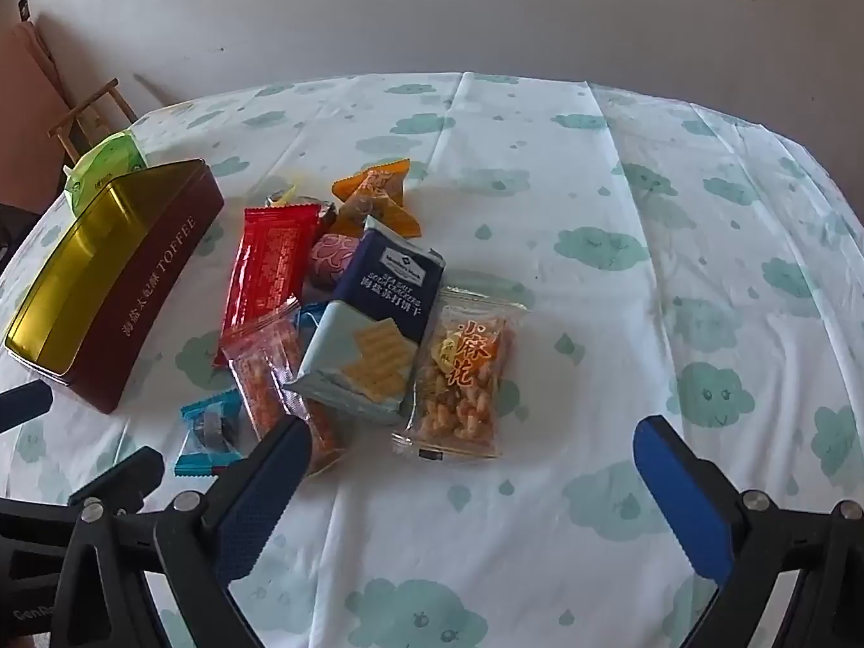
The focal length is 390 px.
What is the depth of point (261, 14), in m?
0.916
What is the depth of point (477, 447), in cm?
17.9
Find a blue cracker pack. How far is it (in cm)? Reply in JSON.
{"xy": [358, 359], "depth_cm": 18.9}
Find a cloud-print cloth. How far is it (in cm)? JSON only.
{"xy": [693, 272], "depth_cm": 26.2}
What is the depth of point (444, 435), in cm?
18.0
